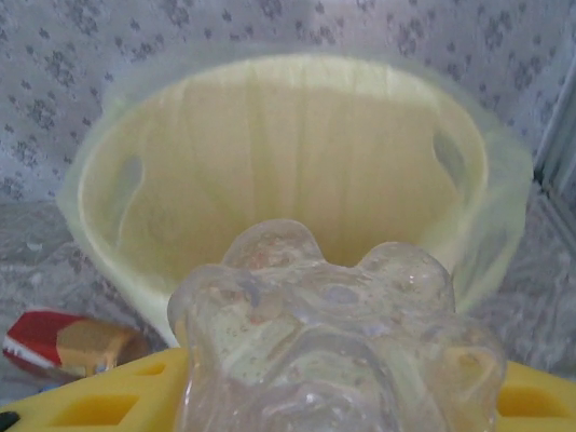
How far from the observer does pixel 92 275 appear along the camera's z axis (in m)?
0.604

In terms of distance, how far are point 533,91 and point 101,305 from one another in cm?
67.8

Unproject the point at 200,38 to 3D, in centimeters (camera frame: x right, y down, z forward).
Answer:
(-11.3, -22.8, 53.9)

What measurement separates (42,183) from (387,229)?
0.577m

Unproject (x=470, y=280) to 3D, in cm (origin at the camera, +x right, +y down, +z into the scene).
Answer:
(10.0, 3.5, 22.7)

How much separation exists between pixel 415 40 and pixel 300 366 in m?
0.567

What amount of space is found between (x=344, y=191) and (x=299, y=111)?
10.1cm

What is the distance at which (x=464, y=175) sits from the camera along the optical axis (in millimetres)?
282

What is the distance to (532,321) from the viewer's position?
0.489m

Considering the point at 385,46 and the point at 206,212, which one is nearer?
the point at 206,212

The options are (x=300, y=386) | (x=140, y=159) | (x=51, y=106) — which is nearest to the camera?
(x=300, y=386)

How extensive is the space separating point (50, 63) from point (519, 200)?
58.6 centimetres

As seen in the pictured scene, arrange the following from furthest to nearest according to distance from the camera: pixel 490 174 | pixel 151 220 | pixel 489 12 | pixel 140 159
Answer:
1. pixel 489 12
2. pixel 151 220
3. pixel 140 159
4. pixel 490 174

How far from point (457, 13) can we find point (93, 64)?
0.480 m

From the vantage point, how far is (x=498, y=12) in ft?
1.702

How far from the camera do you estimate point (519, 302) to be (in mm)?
508

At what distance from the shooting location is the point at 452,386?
70mm

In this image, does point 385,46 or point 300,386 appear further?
point 385,46

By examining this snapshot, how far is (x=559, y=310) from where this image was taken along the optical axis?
496 mm

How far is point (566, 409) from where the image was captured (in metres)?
0.062

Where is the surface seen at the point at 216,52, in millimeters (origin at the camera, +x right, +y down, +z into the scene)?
(-64, -146, 375)

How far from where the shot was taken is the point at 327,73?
1.218 feet

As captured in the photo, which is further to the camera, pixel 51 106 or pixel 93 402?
pixel 51 106
